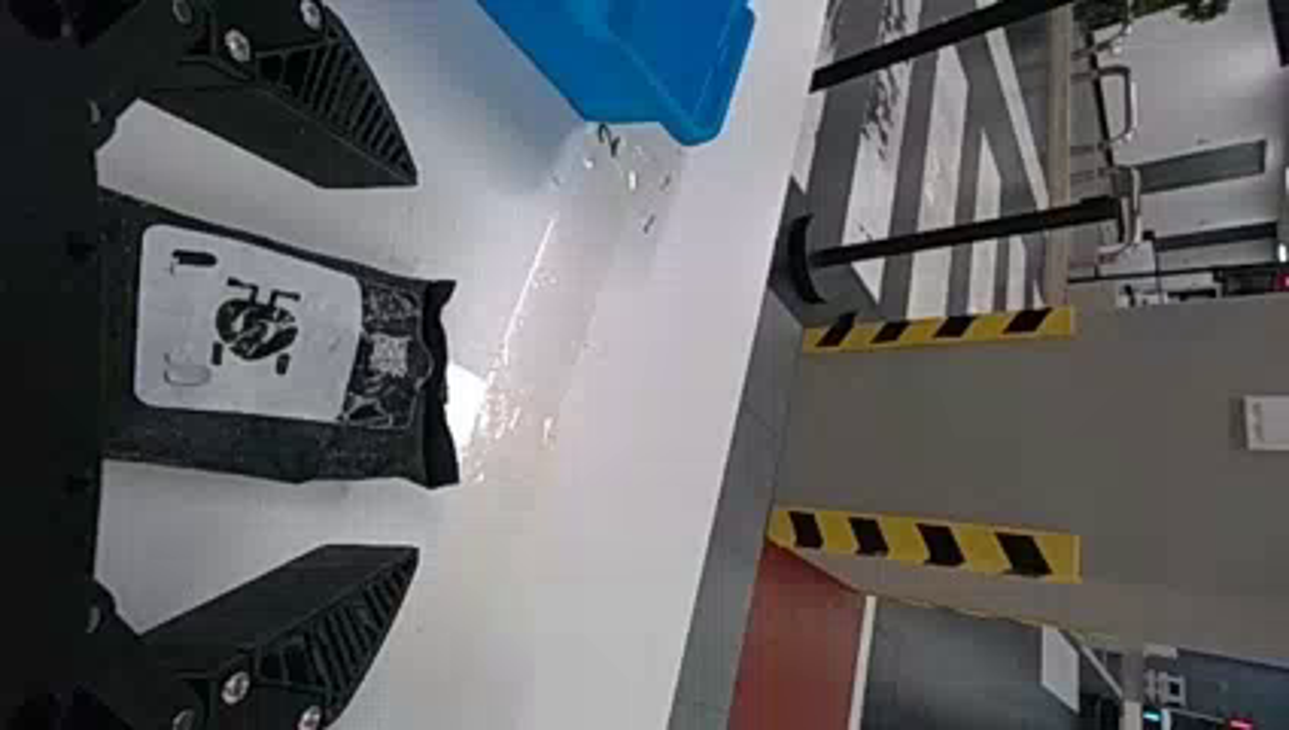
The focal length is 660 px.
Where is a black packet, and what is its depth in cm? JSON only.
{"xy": [275, 357], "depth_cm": 21.7}
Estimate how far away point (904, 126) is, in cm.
324.3
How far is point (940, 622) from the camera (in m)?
3.23
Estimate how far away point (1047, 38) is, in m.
7.19
